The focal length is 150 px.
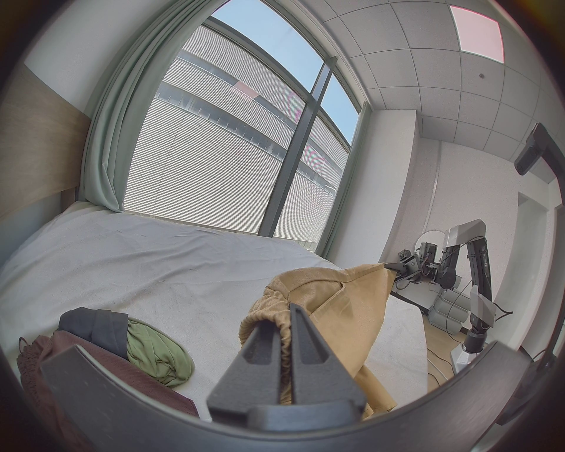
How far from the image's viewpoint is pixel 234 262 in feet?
2.380

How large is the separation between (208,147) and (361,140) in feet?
7.377

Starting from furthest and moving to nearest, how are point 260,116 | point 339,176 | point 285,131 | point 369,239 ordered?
point 339,176
point 369,239
point 285,131
point 260,116

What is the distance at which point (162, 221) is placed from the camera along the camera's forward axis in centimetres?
84.9

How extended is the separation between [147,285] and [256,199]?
125.7cm

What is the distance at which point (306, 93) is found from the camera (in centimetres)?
137.3

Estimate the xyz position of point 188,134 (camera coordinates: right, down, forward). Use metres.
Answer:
(-0.671, -0.659, 0.880)

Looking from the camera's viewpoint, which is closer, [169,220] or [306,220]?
[169,220]

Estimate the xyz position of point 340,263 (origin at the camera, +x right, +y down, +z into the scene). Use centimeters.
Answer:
(84.9, 53.8, 208.9)

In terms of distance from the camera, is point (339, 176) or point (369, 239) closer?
point (369, 239)

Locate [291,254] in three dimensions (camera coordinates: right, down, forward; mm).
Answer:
(77, 231, 1216)

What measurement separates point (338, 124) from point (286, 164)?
115.7 centimetres

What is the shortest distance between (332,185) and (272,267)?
5.625ft

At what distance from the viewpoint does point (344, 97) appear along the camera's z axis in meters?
1.792

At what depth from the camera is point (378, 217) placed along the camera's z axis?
185.6 centimetres

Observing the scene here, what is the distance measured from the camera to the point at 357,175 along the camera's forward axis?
6.943 feet

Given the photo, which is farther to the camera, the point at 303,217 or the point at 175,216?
the point at 303,217

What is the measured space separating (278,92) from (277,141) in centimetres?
52.8

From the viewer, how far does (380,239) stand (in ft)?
5.917

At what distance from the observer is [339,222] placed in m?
2.173

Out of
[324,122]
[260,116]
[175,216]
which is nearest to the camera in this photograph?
[175,216]

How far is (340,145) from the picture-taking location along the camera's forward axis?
2037mm

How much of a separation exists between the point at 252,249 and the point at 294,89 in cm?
170.8
